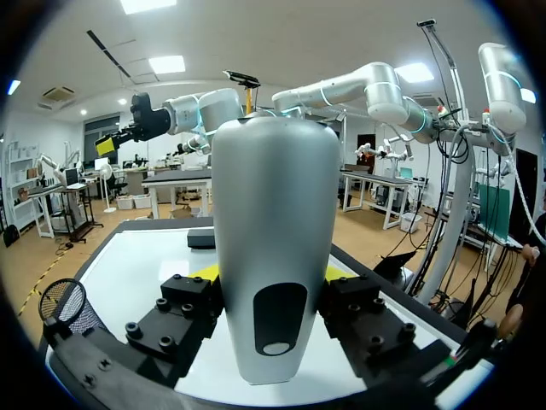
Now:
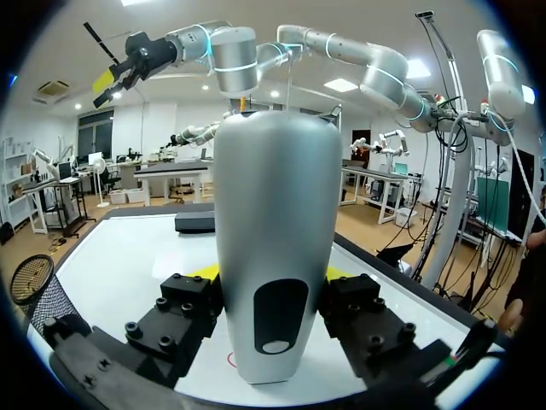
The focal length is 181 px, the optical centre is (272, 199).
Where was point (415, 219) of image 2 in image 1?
[419, 224]
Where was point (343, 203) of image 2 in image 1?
[348, 209]
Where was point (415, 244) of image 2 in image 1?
[417, 252]
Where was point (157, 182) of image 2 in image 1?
[164, 189]
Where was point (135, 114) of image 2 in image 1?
hidden
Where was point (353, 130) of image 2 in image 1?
[358, 134]
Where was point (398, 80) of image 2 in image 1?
[398, 98]
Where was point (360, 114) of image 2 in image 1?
[365, 119]
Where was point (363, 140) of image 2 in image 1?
[368, 145]
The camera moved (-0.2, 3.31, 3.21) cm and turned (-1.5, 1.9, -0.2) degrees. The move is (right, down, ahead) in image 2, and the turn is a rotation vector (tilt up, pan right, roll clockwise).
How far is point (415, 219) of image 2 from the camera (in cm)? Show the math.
In image 1: (419, 224)
Lens distortion: too large to triangulate
Depth ≈ 271.1 cm
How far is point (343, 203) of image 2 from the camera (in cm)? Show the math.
In image 1: (348, 209)
Lens distortion: small
With the camera's turn undone = (348, 209) rotated by (1.5, -1.9, 0.2) degrees = (341, 204)
Parallax in x = 341 - 343 = -2 px, too small to triangulate
Depth ≈ 342.1 cm
